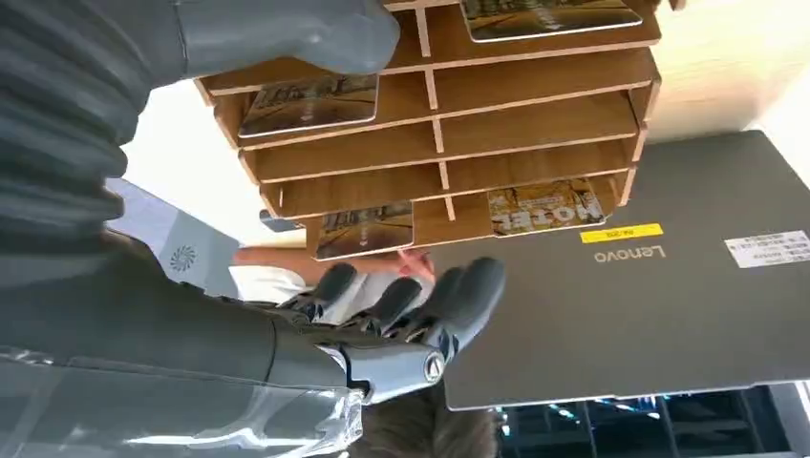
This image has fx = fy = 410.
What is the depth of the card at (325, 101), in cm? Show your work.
Physical size ~ 5.4 cm
Edges: (248, 111), (376, 95)
Size in pixels = sqrt((376 - 248)**2 + (111 - 95)**2) = 129 px
Depth = focal length * physical size / size in pixels = 410 * 5.4 / 129 = 17.2 cm
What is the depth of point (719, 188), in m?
0.386
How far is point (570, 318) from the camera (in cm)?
34.4
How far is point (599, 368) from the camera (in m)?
0.317
